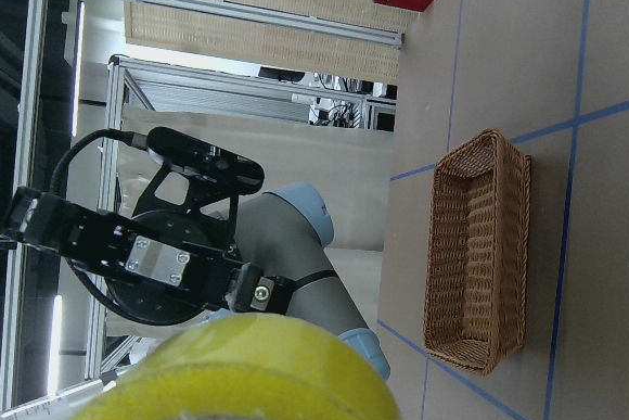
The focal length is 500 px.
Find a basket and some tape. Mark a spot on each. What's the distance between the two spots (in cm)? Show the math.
Basket: pixel (480, 198), depth: about 84.2 cm
Tape: pixel (268, 371), depth: about 13.5 cm
Offset across the image: about 27.3 cm
Depth offset = 84.2 - 13.5 = 70.7 cm
Distance = sqrt(offset across the image^2 + depth offset^2) = sqrt(27.3^2 + 70.7^2) = 75.8 cm
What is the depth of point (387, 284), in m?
1.363
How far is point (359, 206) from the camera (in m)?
2.016
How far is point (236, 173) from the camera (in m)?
0.383
